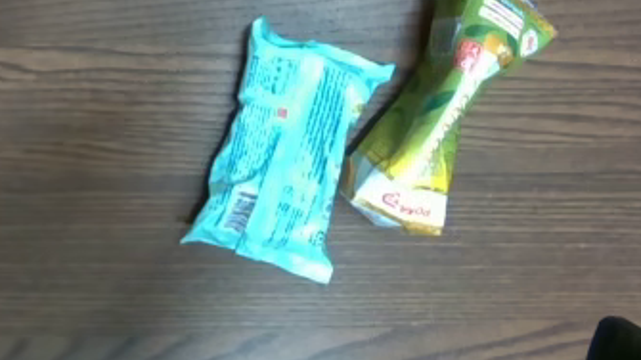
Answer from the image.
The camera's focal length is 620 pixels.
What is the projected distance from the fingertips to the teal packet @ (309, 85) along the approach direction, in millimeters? 233 millimeters
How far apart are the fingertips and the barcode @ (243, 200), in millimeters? 233 millimeters
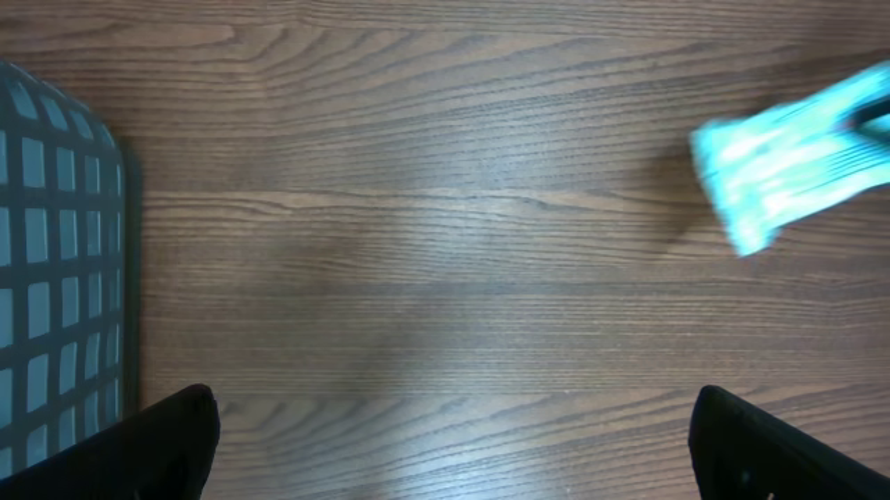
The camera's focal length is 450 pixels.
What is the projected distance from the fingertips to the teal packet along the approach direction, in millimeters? 207 millimeters
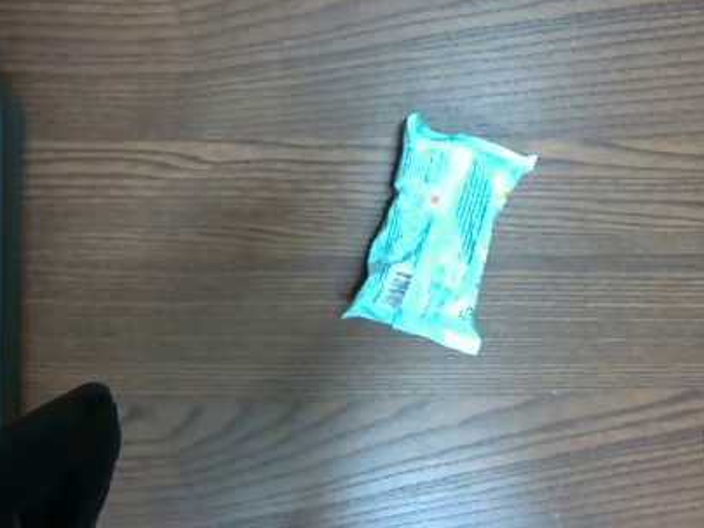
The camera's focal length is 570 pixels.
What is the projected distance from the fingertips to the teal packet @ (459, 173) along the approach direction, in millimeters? 234 millimeters
